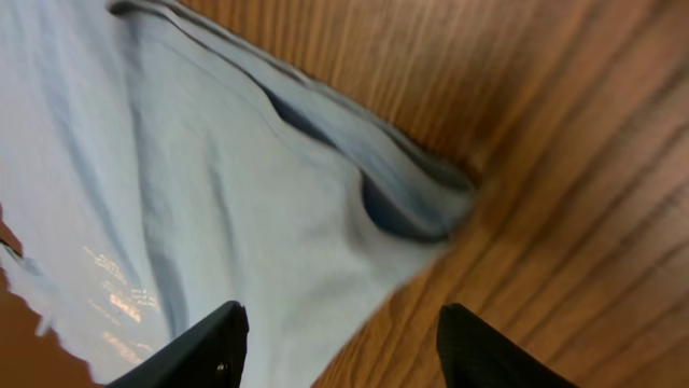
What is the forward (approach-axis) distance from the jaw tips to the fabric located at (209,186)?
A) 92 millimetres
B) 189 millimetres
C) 390 millimetres
D) 801 millimetres
A
Horizontal alignment with the fabric located at (209,186) requires moving which way, left or right?
A) left
B) right
A
